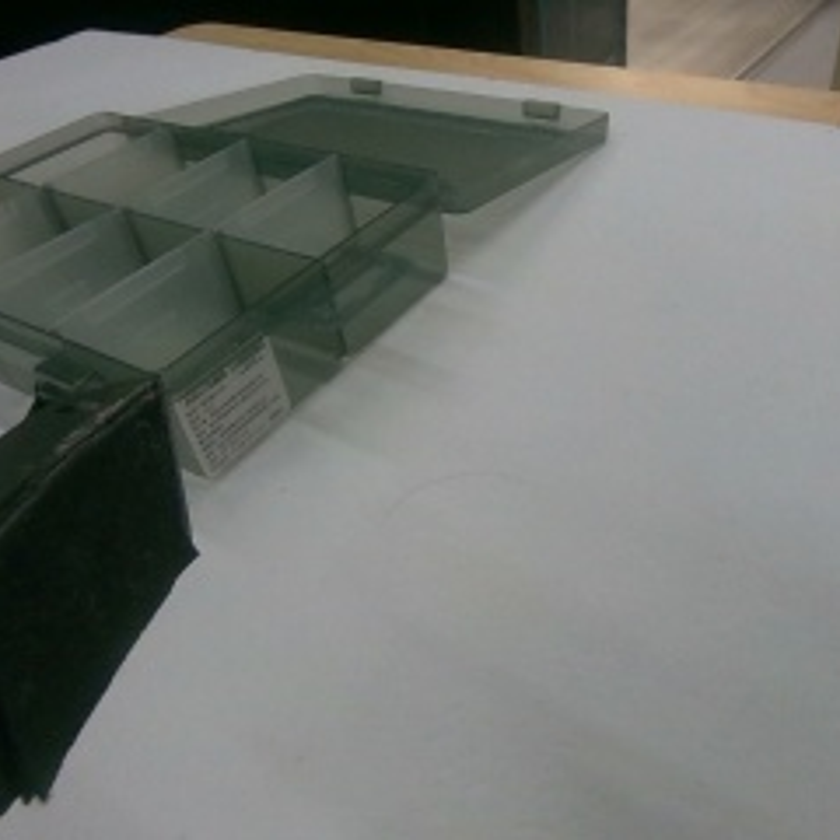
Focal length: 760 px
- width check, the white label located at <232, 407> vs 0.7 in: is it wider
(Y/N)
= Y
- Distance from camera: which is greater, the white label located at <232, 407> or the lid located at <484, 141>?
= lid
